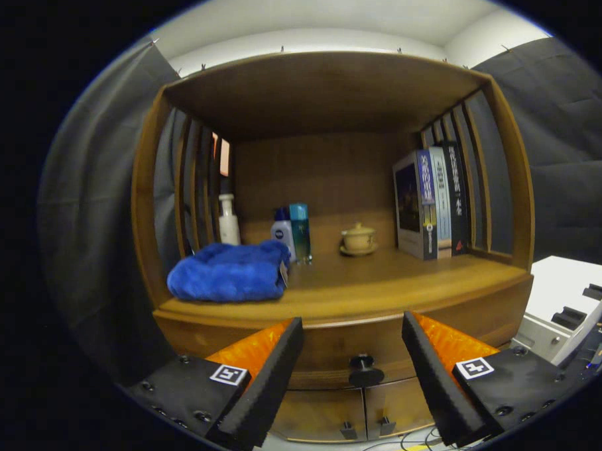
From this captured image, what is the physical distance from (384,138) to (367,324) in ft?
1.893

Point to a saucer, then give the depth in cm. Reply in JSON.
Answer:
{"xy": [359, 253], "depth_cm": 49.3}

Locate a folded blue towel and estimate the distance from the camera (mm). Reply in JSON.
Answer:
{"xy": [229, 272], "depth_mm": 283}

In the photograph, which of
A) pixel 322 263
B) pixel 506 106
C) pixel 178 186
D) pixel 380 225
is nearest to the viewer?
pixel 506 106

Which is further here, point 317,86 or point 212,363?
point 317,86

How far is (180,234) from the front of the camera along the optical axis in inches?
14.00

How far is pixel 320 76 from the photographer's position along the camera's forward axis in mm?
283

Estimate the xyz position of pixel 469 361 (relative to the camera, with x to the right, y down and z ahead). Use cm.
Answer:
(6.5, 6.6, 5.1)

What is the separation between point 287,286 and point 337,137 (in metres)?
0.484

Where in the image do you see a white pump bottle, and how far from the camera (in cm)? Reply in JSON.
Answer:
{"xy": [227, 220], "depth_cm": 49.2}

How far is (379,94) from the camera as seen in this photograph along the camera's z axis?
336 mm

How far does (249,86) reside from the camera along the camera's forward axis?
30.0 cm

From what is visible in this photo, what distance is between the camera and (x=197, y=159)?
405mm

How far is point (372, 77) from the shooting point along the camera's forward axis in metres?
0.277

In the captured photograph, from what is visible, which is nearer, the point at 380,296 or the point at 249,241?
the point at 380,296

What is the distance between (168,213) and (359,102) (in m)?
1.106

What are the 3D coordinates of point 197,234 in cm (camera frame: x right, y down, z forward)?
(-21.2, 1.9, 40.7)

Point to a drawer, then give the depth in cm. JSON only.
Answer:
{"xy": [344, 355], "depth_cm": 20.3}

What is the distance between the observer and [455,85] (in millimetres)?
240

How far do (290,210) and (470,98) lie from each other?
497 mm

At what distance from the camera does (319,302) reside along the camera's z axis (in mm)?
262
